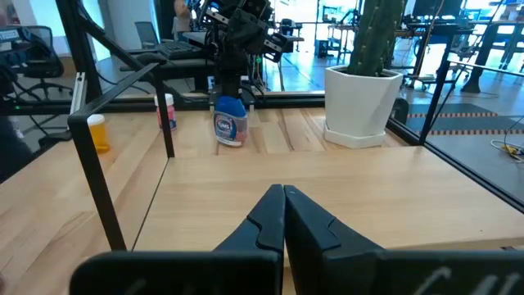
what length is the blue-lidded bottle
About 3.6 in

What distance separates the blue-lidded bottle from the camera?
About 19.5 in

